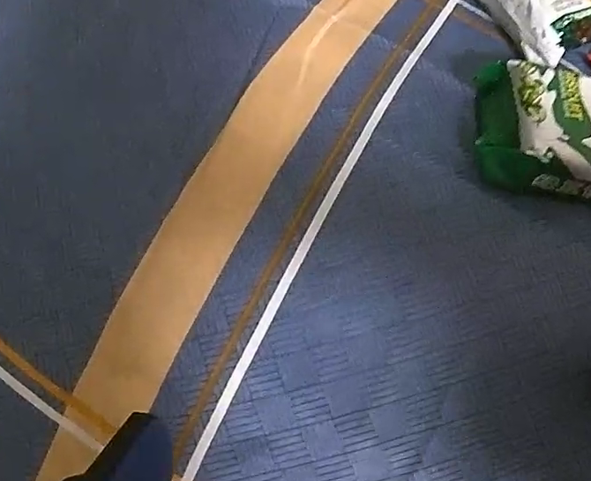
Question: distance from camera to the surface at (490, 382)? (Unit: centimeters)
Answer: 16.1 cm.

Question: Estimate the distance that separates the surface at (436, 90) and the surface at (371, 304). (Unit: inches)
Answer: 3.4 in.

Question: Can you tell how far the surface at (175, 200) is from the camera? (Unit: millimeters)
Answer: 180 mm.

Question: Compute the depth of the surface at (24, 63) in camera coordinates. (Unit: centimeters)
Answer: 19.8 cm.

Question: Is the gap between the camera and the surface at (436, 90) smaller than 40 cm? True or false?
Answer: True.

